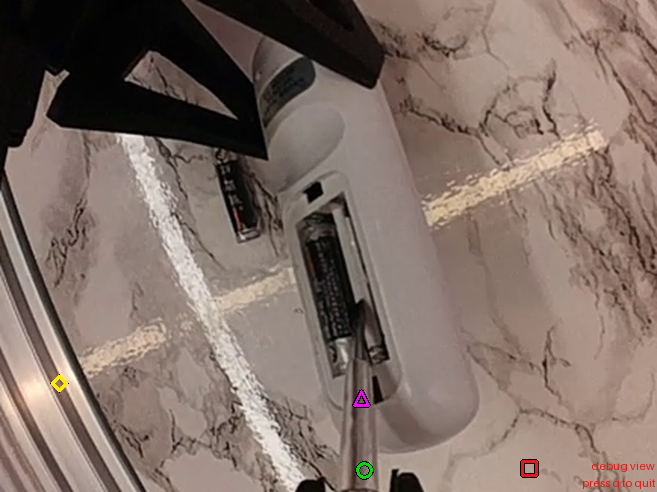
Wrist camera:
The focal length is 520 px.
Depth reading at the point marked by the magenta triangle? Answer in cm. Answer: 11.1
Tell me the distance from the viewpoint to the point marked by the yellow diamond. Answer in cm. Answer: 22.5
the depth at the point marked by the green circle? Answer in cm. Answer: 9.5
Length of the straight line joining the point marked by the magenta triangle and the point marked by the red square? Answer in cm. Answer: 14.8
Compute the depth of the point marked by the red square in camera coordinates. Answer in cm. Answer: 21.2
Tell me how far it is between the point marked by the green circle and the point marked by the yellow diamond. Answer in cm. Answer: 19.1
